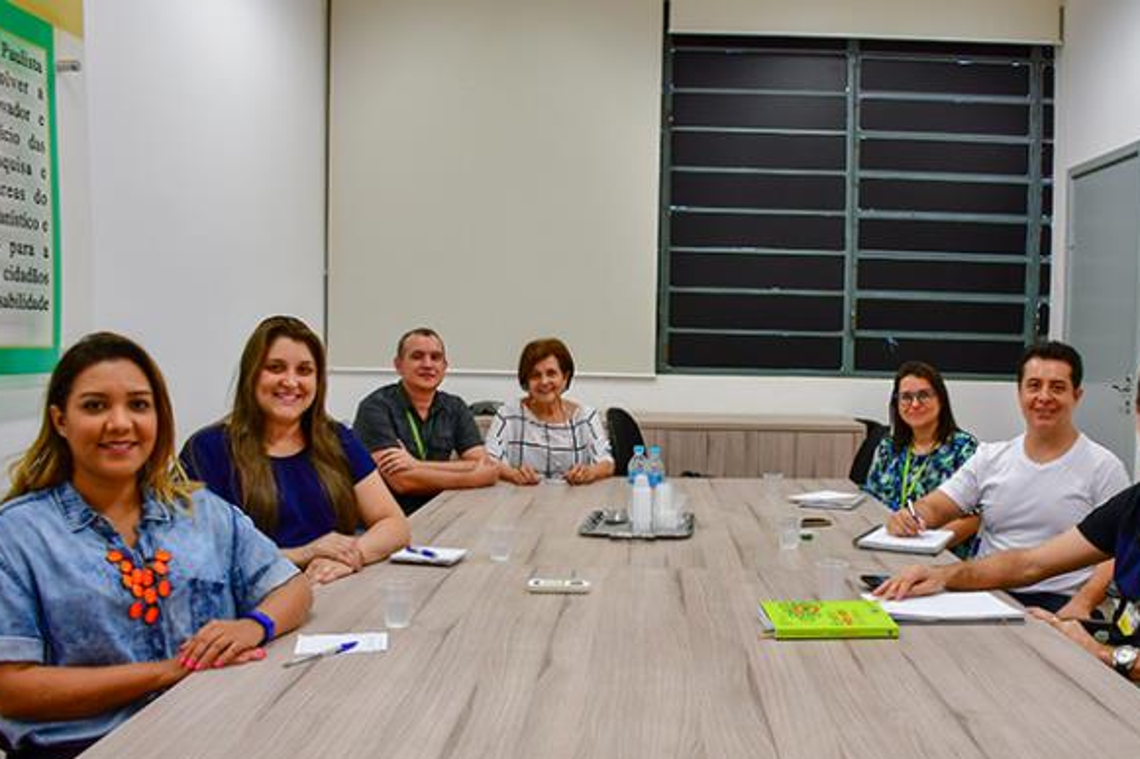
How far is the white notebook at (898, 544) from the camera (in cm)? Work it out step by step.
Endpoints: (856, 538), (950, 543)
Real size ≈ 27.3 cm
Apparent size = √((950 - 856)² + (543 - 538)²) = 94 px
Focal length ≈ 1010 px
Depth = focal length × real size / apparent size = 1010 × 27.3 / 94 = 293.3 cm
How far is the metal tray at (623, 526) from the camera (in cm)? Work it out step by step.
Endpoints: (579, 525), (695, 526)
Real size ≈ 36.0 cm
Apparent size = √((695 - 579)² + (526 - 525)²) = 116 px
Depth = focal length × real size / apparent size = 1010 × 36.0 / 116 = 313.4 cm
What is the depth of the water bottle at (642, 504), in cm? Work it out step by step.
Endpoints: (642, 471), (640, 536)
Real size ≈ 19.8 cm
Apparent size = √((642 - 640)² + (536 - 471)²) = 65 px
Depth = focal length × real size / apparent size = 1010 × 19.8 / 65 = 307.7 cm
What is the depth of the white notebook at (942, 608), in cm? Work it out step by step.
Endpoints: (880, 606), (1023, 607)
Real size ≈ 30.7 cm
Apparent size = √((1023 - 880)² + (607 - 606)²) = 143 px
Depth = focal length × real size / apparent size = 1010 × 30.7 / 143 = 216.8 cm
